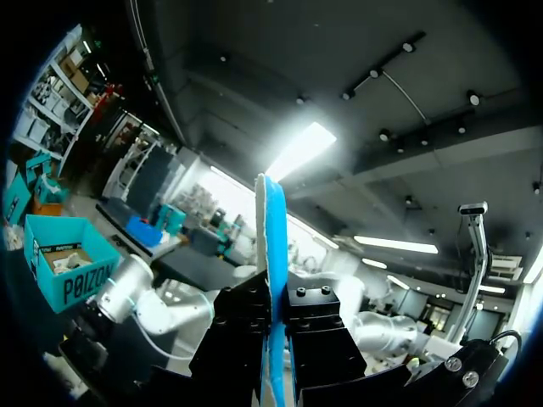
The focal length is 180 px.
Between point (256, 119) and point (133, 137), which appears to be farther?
point (133, 137)

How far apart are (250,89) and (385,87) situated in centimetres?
218.2

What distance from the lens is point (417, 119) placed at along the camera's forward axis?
144.3 centimetres

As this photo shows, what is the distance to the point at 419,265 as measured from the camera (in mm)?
4312

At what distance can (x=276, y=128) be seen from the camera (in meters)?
3.186

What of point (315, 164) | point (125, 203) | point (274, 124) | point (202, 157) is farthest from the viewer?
point (202, 157)

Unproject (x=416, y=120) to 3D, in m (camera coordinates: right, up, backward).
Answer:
(1.672, 1.047, -1.463)

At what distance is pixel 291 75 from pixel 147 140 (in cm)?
447.9

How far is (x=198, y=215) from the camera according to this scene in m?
4.690

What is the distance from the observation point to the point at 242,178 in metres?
5.149

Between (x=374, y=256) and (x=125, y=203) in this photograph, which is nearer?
(x=125, y=203)

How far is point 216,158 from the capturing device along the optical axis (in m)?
5.111

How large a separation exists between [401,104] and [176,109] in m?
4.918

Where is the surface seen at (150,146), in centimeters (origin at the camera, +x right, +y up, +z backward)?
(-364.7, 180.2, -404.5)

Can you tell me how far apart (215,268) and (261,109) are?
9.013ft

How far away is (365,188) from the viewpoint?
9.707 ft

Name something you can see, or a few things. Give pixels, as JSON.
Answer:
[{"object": "insole", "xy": [273, 230]}]

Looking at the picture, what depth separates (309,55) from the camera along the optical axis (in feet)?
5.106
